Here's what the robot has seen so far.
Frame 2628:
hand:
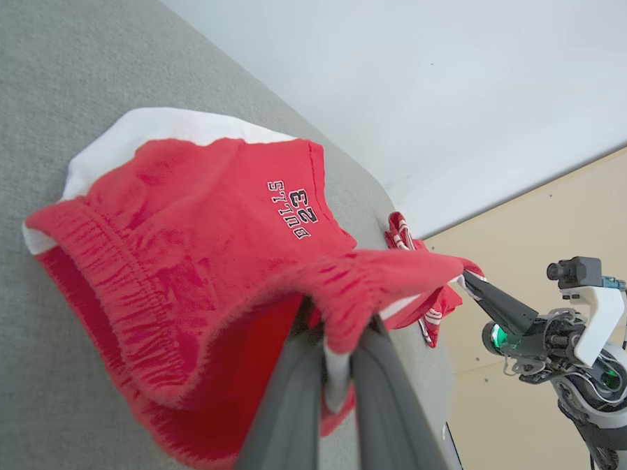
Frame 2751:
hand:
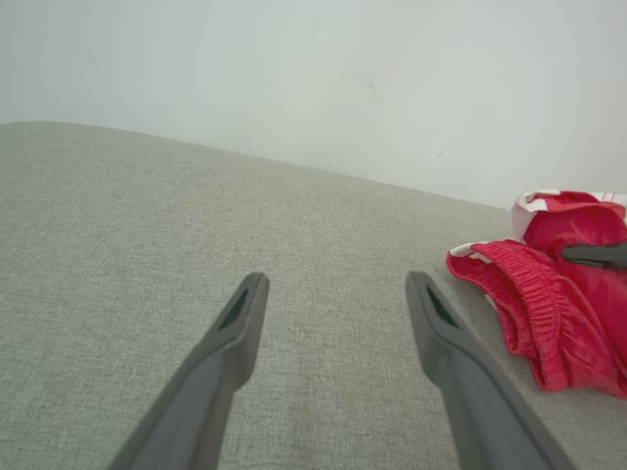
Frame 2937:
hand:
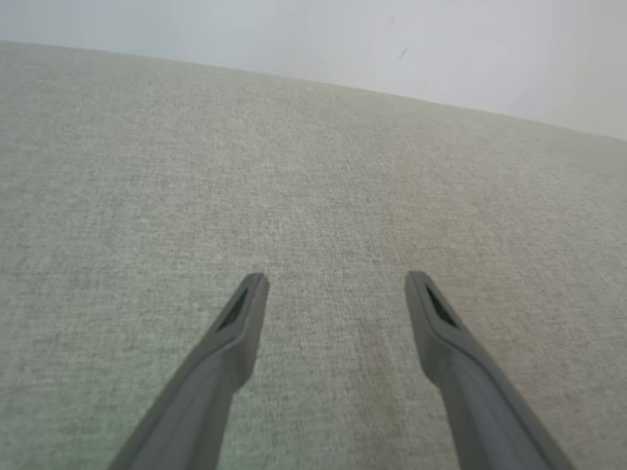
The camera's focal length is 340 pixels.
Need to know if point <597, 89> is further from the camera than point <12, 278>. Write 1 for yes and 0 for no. 1
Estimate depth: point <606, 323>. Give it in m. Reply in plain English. Point <606, 323> sits about 0.143 m away.
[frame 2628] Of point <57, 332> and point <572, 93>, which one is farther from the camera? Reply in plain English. Point <572, 93>, by depth.
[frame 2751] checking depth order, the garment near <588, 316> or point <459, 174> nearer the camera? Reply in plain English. The garment near <588, 316> sits closer.
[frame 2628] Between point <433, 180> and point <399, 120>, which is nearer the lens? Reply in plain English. The nearer one is point <399, 120>.
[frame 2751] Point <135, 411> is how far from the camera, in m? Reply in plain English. Around 0.149 m.
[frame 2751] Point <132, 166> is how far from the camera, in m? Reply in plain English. It's 0.313 m away.
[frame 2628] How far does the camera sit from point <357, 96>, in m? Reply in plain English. The camera is 0.715 m from point <357, 96>.
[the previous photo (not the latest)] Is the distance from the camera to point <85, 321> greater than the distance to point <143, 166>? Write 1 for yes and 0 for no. 0
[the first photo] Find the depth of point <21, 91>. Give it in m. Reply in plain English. The depth is 0.171 m.
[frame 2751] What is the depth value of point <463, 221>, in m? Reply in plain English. 0.361 m or so.
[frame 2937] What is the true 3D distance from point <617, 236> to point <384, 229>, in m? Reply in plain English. roughly 0.155 m
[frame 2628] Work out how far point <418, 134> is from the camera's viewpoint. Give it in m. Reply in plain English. 0.871 m.
